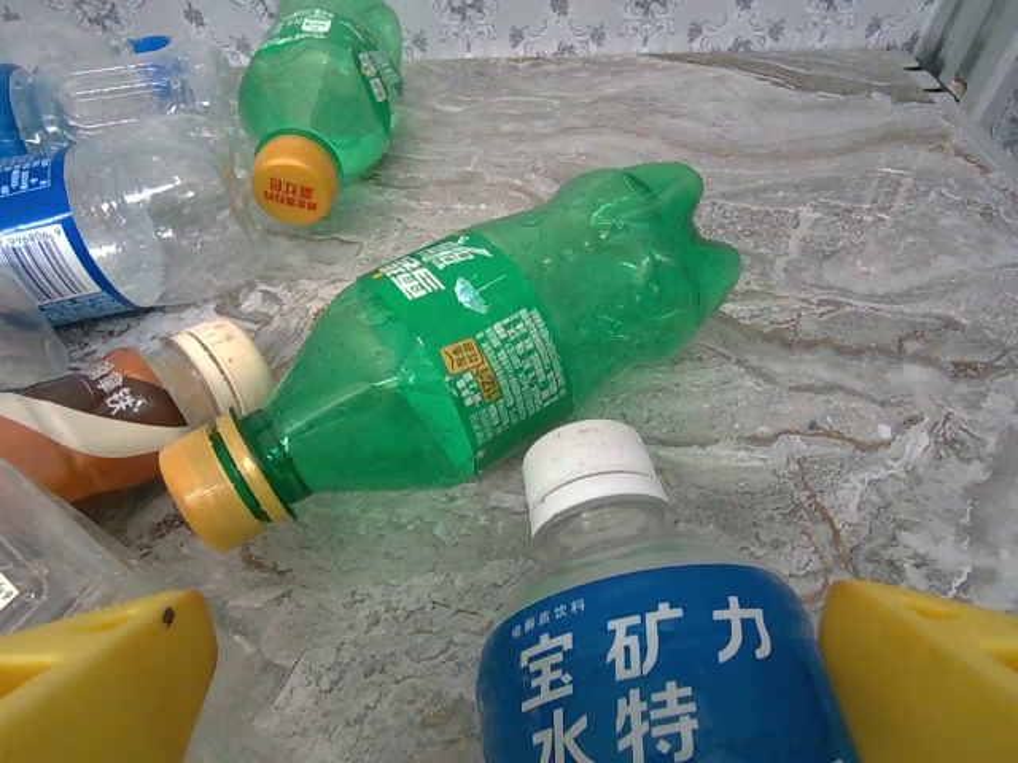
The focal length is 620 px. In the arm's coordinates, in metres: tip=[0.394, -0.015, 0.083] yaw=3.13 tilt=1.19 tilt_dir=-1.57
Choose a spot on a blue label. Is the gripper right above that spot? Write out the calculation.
Blue label: pixel (670, 663)
Going straight down, the gripper lands at: (519, 640)
Offset right in the image ≈ 0.022 m
Offset up in the image ≈ -0.007 m
Image right, in the arm's axes = (cos(yaw), sin(yaw)) = (cos(3.13), sin(3.13)) = (-1.000, 0.012)
Image up, in the arm's axes = (-sin(yaw), cos(yaw)) = (-0.012, -1.000)
Move = offset right × image right + offset up × image up = 0.022 × (-1.000, 0.012) + (-0.007) × (-0.012, -1.000) = (-0.022, 0.007) m
Target = tip + move = (0.394, -0.015) + (-0.022, 0.007) = (0.372, -0.008) m
Distance to move = √((-0.022)² + 0.007²) = 0.023 m
Lined up (within 0.02 m)? 0.023 ≥ 0.02, so no
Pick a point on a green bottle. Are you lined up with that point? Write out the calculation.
Green bottle: pixel (457, 350)
Going straight down, the gripper lands at: (519, 640)
Offset right in the image ≈ -0.013 m
Offset up in the image ≈ 0.066 m
Image right, in the arm's axes = (cos(yaw), sin(yaw)) = (cos(3.13), sin(3.13)) = (-1.000, 0.012)
Image up, in the arm's axes = (-sin(yaw), cos(yaw)) = (-0.012, -1.000)
Move = offset right × image right + offset up × image up = -0.013 × (-1.000, 0.012) + 0.066 × (-0.012, -1.000) = (0.012, -0.066) m
Target = tip + move = (0.394, -0.015) + (0.012, -0.066) = (0.406, -0.081) m
Distance to move = √(0.012² + (-0.066)²) = 0.067 m
Lined up (within 0.02 m)? 0.067 ≥ 0.02, so no
